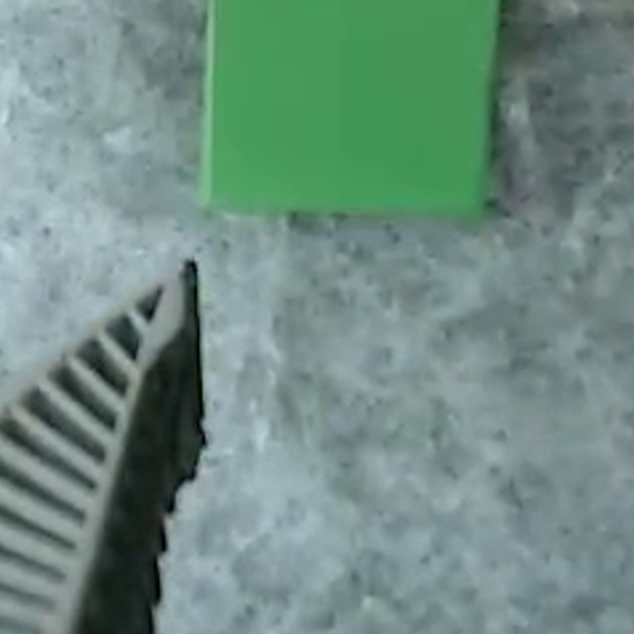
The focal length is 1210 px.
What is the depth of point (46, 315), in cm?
14.9
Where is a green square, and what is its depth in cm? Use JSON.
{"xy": [352, 67], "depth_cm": 13.5}
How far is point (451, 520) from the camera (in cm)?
15.2
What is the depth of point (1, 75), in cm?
14.5
